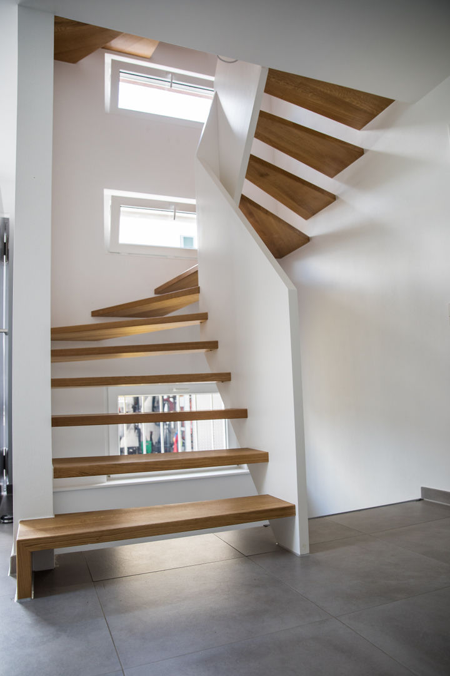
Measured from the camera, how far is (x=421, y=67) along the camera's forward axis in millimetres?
2672

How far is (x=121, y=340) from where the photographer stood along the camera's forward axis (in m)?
4.17

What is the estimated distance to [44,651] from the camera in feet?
4.35

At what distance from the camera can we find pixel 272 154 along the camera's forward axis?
4.72 meters

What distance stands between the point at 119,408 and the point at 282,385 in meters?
2.29

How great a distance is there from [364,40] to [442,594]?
253cm

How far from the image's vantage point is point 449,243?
2711 mm

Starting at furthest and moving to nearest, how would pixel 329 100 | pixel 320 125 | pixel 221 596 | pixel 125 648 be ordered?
pixel 320 125
pixel 329 100
pixel 221 596
pixel 125 648

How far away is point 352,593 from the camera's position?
1593 mm

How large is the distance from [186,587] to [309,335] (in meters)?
2.79

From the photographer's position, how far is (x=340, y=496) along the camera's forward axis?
12.3 ft

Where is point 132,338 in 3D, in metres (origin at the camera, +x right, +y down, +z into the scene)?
(-0.80, 0.00, 4.16)

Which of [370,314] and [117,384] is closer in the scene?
[117,384]

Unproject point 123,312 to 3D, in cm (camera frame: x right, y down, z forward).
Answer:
(-82, -21, 387)

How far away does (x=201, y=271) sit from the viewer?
3.63m

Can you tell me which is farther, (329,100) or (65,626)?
(329,100)

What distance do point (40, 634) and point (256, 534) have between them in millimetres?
1182

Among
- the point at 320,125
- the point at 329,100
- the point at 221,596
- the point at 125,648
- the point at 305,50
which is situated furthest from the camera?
the point at 320,125

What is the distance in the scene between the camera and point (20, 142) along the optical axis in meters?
2.13

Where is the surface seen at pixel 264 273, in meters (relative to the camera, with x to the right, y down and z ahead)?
(0.20, -0.32, 2.37)

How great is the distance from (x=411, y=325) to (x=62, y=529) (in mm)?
2284

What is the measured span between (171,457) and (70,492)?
177cm

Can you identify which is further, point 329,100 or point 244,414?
point 329,100
